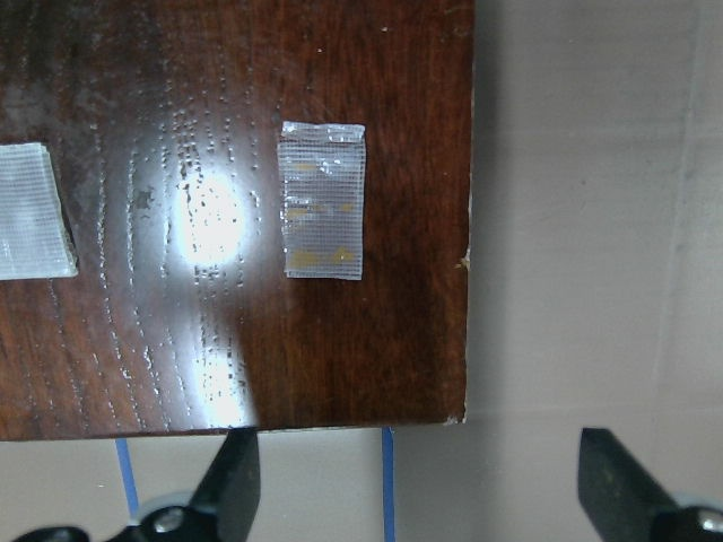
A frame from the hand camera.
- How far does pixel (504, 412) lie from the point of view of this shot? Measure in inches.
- 18.4 inches
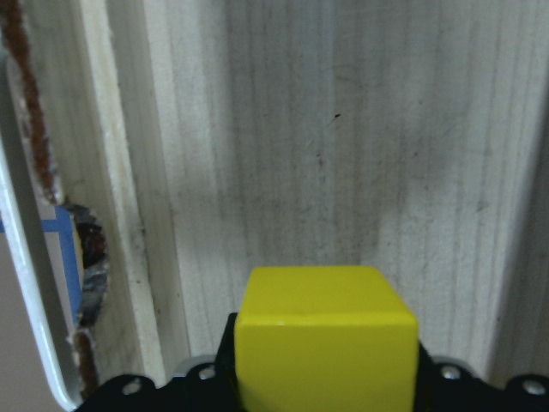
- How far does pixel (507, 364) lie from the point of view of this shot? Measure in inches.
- 8.2 inches
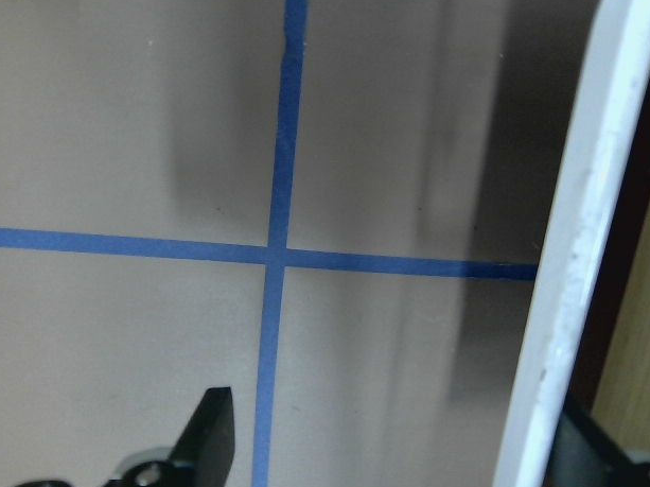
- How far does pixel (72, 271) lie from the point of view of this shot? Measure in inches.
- 10.2 inches
